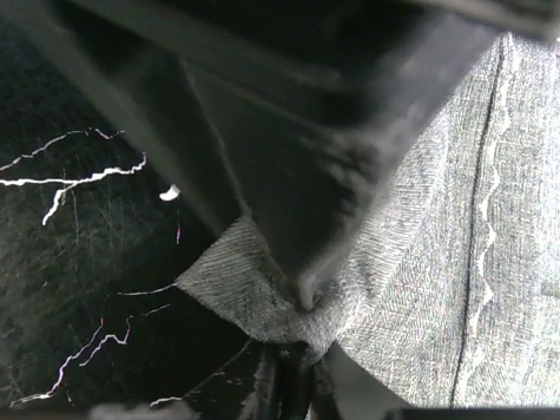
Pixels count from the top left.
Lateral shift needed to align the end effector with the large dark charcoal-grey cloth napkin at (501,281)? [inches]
right: 3.8
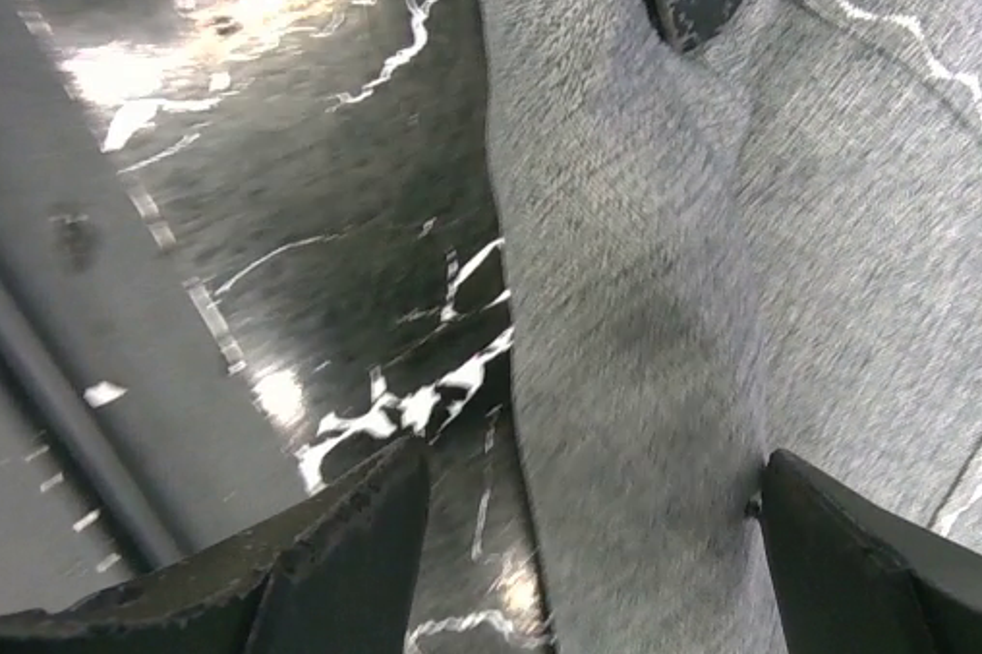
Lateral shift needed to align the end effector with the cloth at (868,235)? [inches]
right: 2.9
